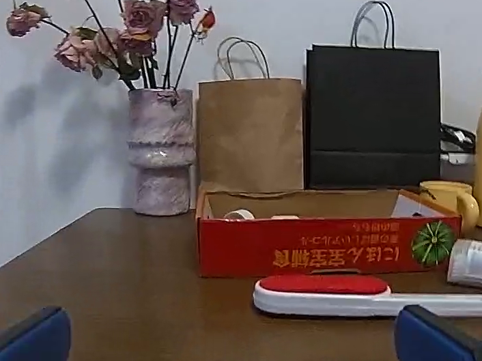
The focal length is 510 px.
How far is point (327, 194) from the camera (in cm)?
81.3
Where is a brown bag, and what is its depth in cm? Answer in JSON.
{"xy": [250, 121], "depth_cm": 98.6}
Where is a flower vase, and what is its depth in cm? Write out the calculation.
Location: (162, 134)
Edge pixels: (129, 152), (194, 152)
Span in pixels = 194 - 129 = 65 px
True span ~ 12.3 cm
Depth = focal length * true span / span in pixels = 510 * 12.3 / 65 = 96.5 cm
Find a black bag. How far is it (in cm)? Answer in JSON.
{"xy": [371, 103], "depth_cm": 92.2}
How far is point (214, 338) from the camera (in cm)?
42.9
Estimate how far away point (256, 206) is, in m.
0.808
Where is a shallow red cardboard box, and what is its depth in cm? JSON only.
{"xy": [390, 229], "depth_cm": 59.0}
